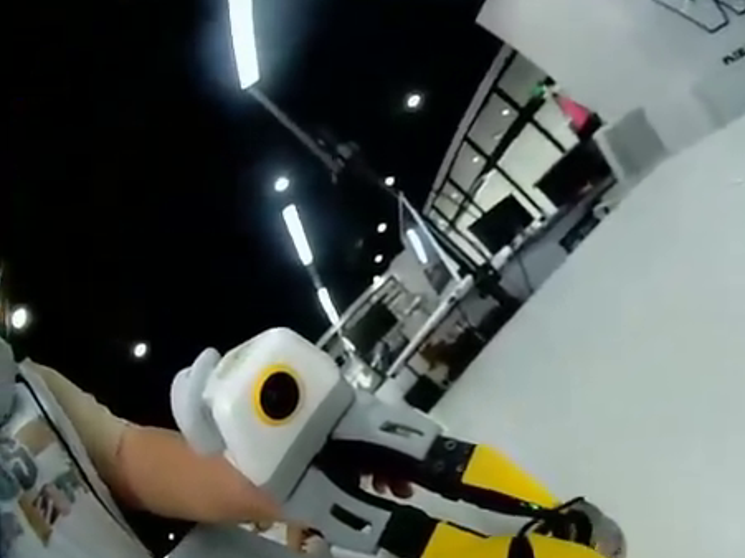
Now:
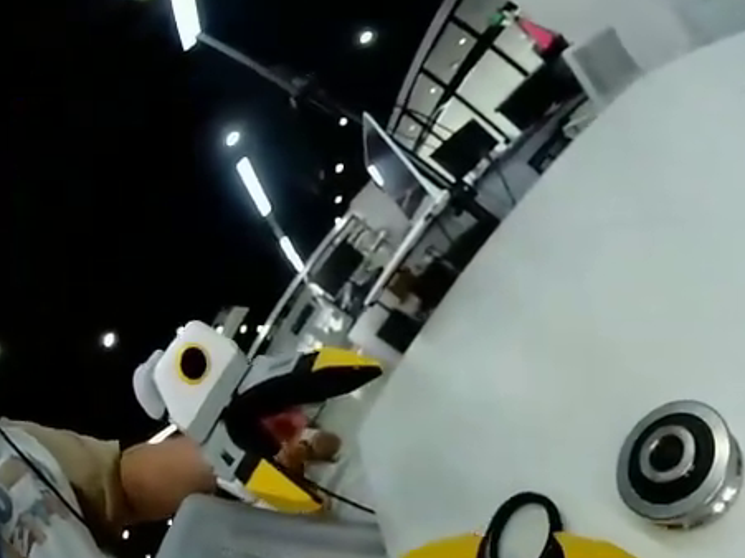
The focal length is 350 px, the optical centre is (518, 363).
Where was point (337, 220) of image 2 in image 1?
[376, 278]
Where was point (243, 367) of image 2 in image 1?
moved
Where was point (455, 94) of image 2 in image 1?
[496, 166]
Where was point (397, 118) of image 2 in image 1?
[438, 189]
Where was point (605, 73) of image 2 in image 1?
[634, 154]
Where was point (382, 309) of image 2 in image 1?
[411, 373]
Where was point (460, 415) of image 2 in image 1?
hidden
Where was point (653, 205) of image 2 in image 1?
[633, 313]
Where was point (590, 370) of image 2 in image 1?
[548, 465]
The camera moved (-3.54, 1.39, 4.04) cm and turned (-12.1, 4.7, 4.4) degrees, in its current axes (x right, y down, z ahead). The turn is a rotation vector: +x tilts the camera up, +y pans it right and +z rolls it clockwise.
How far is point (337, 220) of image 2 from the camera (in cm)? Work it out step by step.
Same point in image 1: (376, 278)
Lens distortion: too large to triangulate
Depth ≈ 401.3 cm
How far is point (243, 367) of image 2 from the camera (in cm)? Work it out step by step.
Same point in image 1: it moved, so can't triangulate
Depth ≈ 20.4 cm
